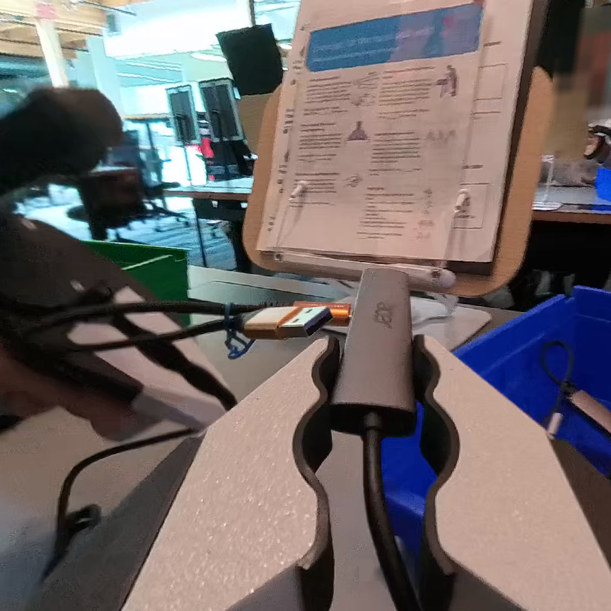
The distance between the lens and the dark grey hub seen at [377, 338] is 139 millimetres.
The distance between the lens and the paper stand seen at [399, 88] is 565 millimetres.
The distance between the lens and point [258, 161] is 652 millimetres.
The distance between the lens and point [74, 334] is 251 millimetres.
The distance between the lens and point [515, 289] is 2222 millimetres.
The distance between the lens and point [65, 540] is 316 millimetres.
